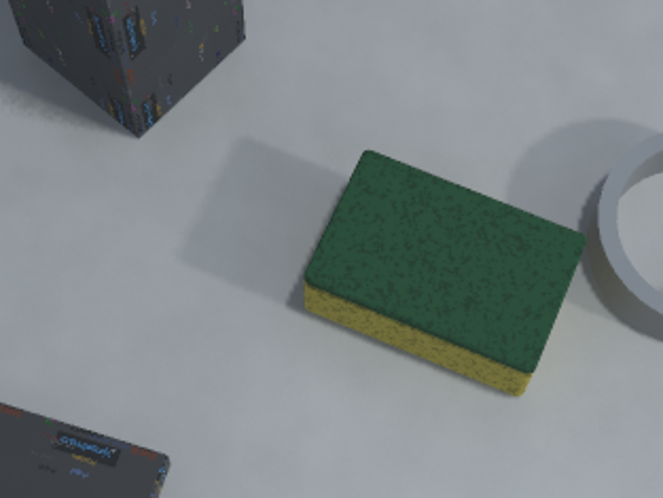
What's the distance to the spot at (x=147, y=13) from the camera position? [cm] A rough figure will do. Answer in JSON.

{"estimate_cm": 52}

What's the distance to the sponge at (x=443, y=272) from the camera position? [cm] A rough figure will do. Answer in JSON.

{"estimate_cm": 53}

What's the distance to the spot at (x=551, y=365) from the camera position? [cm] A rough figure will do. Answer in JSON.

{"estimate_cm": 55}

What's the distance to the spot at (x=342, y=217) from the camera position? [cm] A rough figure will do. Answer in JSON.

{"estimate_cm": 54}

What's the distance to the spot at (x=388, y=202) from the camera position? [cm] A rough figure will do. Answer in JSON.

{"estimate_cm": 54}

